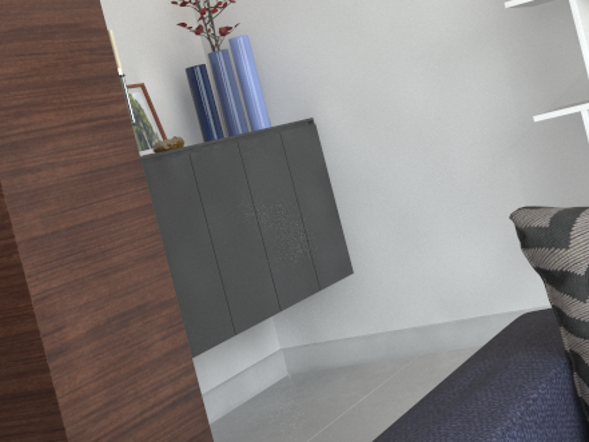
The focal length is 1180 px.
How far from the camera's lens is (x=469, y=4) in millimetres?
3921

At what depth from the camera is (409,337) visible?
424cm

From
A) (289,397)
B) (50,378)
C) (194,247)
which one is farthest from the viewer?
(289,397)

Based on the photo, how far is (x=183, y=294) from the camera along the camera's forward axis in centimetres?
335

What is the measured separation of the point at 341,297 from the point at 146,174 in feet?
4.15

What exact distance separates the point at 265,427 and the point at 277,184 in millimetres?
786

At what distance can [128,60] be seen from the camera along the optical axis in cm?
401

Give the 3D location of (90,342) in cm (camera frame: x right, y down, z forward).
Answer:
(-50, 29, 292)

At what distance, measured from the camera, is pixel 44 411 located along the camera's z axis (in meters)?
2.81

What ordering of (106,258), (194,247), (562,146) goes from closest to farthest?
(106,258) → (194,247) → (562,146)

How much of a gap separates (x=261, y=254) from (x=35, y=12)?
115 centimetres

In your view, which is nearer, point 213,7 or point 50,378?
point 50,378

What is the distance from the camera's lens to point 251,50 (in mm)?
4237

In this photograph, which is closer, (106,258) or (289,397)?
(106,258)

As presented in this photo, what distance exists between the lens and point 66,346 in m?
2.84

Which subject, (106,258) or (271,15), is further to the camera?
(271,15)

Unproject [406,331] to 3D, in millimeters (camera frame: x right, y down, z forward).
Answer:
(402, 395, 4244)

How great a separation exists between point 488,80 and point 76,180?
62.1 inches

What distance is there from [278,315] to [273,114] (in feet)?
2.51

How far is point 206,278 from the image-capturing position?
346 centimetres

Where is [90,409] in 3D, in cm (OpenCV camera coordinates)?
(-49, 45, 288)

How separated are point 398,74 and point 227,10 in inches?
28.4

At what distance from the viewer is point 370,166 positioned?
4198 mm
